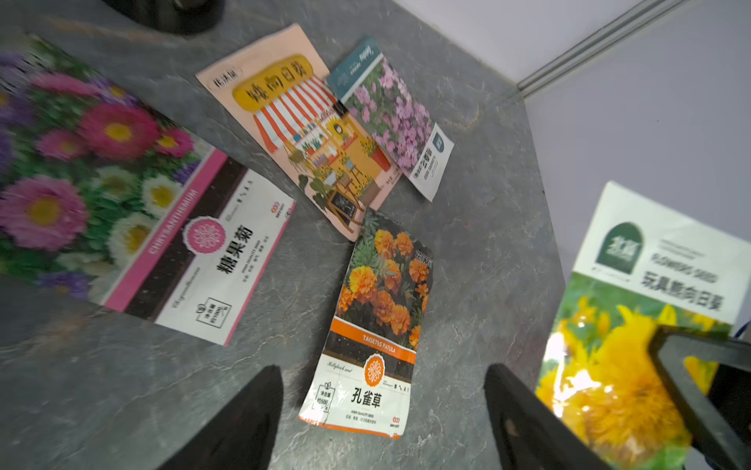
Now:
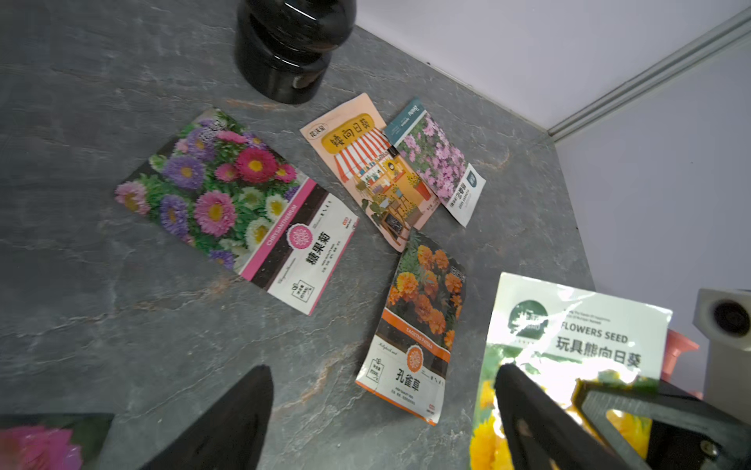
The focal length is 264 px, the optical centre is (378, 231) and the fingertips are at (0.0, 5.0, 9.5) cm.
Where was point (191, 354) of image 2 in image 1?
[19, 443]
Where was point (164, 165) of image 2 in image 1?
out of view
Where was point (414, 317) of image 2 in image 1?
[372, 320]
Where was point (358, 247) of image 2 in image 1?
[296, 240]
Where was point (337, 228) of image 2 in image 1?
[263, 218]
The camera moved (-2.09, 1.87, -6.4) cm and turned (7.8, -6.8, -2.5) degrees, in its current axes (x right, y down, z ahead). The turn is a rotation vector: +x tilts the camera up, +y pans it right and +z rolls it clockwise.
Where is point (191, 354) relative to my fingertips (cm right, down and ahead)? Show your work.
In image 1: (19, 443)
Lens distortion: small
With the camera's turn undone = (19, 443) rotated by (-7.8, 6.8, 2.5) degrees = (55, 455)
Shift in x = 55 - 191 = -136 px
Pixels from centre = 55 - 378 = -323 px
Depth = (focal length * move right - pixels from centre * move ahead) / shift = (264 * (-2.09) - (-323) * (-6.4)) / (-136) = (-551.76 - 2067.2) / (-136) = -2618.96 / (-136) = 19.3 cm
Right of the camera: about -13.7 cm
Down from the camera: about 8.4 cm
From the fingertips = (right, down, depth) - fingertips = (-13.7, 8.4, 19.3) - (0.0, 5.0, 9.5) = (-13.7, 3.4, 9.8) cm
If I closed now, would that point be between the fingertips? no
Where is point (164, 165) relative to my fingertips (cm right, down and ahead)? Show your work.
In image 1: out of view, so can't triangulate
Depth by eye: about 21.5 cm
Right of the camera: about -17.5 cm
Down from the camera: about -5.1 cm
From the fingertips = (right, down, depth) - fingertips = (-17.5, -5.1, 21.5) - (0.0, 5.0, 9.5) = (-17.5, -10.1, 12.0) cm
If I closed now, would that point be between the fingertips? no
